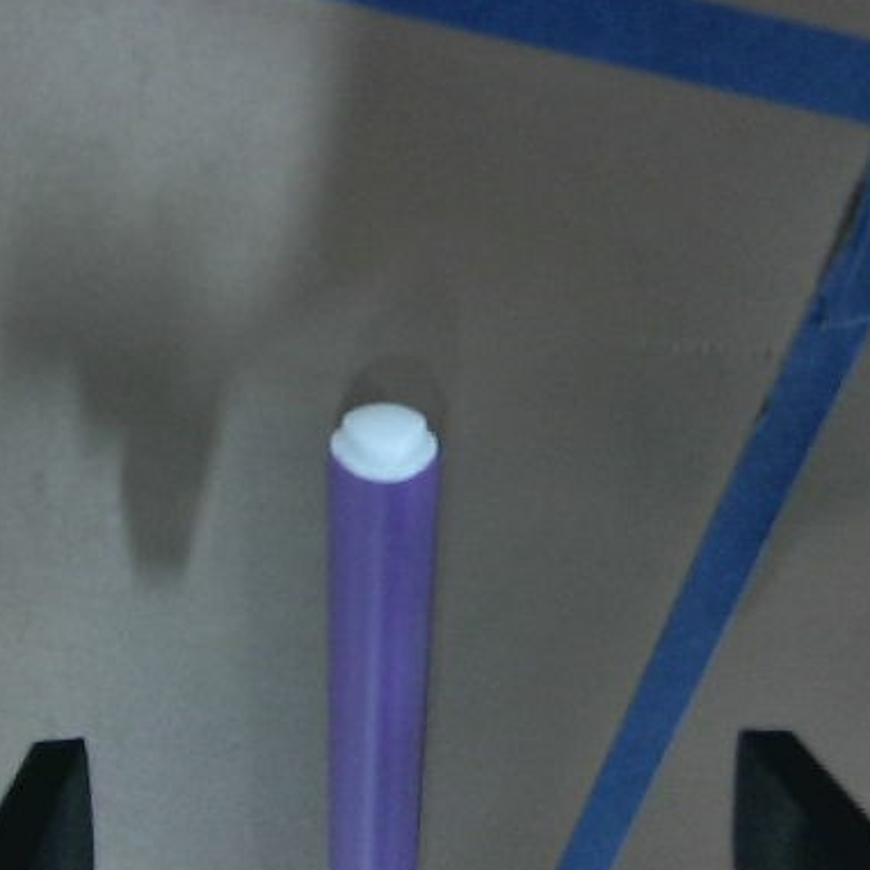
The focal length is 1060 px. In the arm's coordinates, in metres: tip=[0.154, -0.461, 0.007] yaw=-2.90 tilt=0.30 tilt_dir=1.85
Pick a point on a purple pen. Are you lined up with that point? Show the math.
Purple pen: pixel (382, 672)
Going straight down, the gripper lands at: (399, 703)
Offset right in the image ≈ -0.002 m
Offset up in the image ≈ 0.007 m
Image right, in the arm's axes = (cos(yaw), sin(yaw)) = (cos(-2.90), sin(-2.90)) = (-0.971, -0.239)
Image up, in the arm's axes = (-sin(yaw), cos(yaw)) = (0.239, -0.971)
Move = offset right × image right + offset up × image up = -0.002 × (-0.971, -0.239) + 0.007 × (0.239, -0.971) = (0.004, -0.006) m
Goal = tip + move = (0.154, -0.461) + (0.004, -0.006) = (0.158, -0.467) m
Length of the move = √(0.004² + (-0.006)²) = 0.007 m
Lined up (within 0.02 m)? 0.007 < 0.02, so yes
